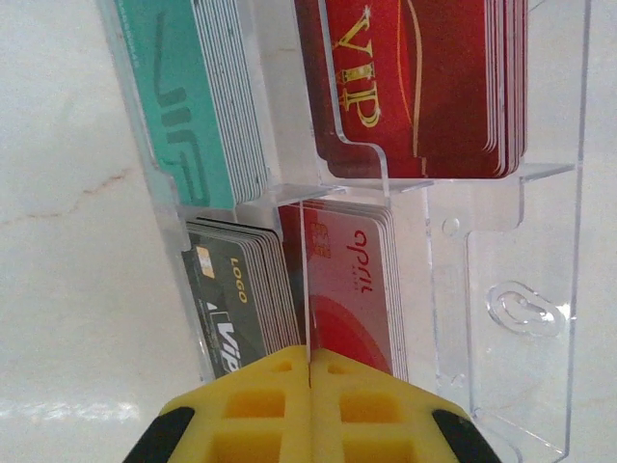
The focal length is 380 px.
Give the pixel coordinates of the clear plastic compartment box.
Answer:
(522, 310)

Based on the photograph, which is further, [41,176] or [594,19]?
[594,19]

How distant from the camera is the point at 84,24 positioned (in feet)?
0.41

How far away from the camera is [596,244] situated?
0.959ft

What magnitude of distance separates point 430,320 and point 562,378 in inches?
6.94

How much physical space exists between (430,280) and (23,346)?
19.4 cm

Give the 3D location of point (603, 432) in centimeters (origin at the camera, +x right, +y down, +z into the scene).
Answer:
(28.5, 19.4, 36.3)

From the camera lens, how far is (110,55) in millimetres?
130

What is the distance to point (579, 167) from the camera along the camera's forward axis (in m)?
0.26

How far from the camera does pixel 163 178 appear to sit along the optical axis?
0.479ft

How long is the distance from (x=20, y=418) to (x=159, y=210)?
0.09 m

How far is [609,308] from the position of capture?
32.2 centimetres

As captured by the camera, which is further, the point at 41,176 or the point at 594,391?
the point at 594,391

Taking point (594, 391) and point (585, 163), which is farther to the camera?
point (594, 391)

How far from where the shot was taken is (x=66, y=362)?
0.470ft

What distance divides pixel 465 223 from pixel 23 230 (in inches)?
8.42

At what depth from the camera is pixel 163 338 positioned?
0.16 meters

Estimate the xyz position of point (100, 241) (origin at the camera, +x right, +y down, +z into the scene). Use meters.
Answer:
(-0.077, 0.004, 0.141)
